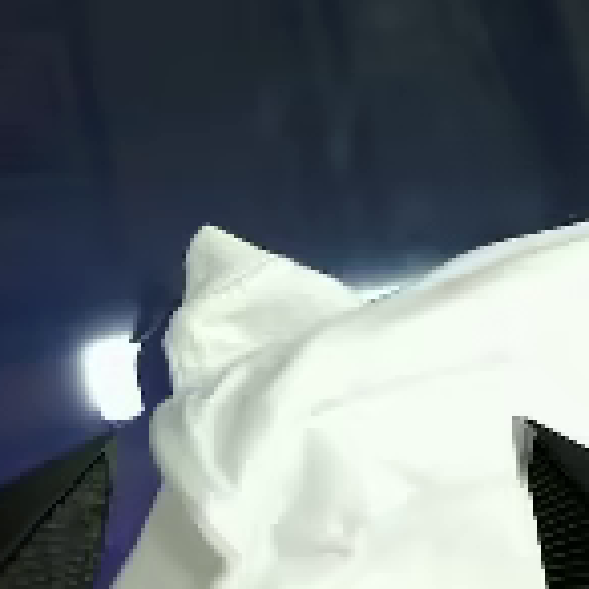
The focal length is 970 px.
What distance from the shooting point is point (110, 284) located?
0.945 ft

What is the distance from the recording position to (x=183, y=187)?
0.991 feet

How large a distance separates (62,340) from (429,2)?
0.593 feet

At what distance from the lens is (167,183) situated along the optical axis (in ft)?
0.98

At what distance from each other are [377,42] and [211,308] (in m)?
0.12

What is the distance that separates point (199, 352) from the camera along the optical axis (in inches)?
11.28

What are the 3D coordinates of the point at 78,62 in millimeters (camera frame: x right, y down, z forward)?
(-66, -71, 300)

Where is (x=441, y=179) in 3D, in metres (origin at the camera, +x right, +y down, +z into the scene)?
(0.052, -0.040, 0.339)

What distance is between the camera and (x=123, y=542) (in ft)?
0.89

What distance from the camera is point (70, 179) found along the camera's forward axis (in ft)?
0.95

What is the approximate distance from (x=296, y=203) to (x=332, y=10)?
0.242 feet

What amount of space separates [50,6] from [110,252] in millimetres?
80

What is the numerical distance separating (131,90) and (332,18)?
0.259 ft

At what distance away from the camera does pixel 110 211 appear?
0.29m

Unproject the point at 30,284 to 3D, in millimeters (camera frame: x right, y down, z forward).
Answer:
(-76, -3, 280)

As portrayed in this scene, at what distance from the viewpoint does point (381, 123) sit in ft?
1.10

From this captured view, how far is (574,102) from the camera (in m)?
0.37
